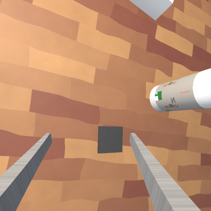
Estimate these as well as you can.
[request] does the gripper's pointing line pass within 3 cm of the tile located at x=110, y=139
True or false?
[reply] False
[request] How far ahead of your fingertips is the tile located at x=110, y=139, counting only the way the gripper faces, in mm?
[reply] 95 mm
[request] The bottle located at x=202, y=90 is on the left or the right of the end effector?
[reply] Right
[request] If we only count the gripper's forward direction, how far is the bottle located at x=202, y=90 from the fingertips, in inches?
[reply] 2.8 in
